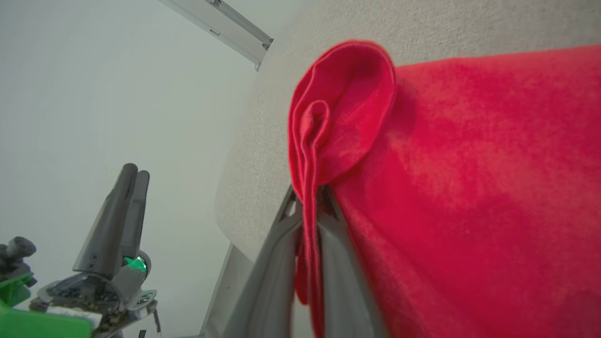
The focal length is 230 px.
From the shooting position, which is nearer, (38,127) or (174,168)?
(38,127)

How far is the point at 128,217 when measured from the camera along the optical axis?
0.17m

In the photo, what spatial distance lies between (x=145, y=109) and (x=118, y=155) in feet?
0.64

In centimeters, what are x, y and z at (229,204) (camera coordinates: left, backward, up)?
(11.8, -39.3, -6.3)

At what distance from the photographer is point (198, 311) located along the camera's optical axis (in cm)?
87.1

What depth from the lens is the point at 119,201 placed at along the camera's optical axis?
0.568 feet

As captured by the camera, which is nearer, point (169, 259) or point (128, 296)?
point (128, 296)

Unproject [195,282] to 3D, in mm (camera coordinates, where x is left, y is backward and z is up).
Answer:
(404, -889, -446)

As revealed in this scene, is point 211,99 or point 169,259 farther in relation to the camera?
point 211,99

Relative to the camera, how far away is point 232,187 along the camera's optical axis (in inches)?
15.82

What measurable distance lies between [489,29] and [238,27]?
1.07m

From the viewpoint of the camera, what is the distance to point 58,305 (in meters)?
0.14

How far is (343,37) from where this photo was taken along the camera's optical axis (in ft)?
0.92

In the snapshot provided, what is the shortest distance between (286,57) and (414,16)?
0.26 metres

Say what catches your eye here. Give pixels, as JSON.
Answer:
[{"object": "cloth", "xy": [342, 108]}]

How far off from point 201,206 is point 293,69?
760mm

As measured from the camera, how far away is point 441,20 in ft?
0.58

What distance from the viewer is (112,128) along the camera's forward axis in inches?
31.70
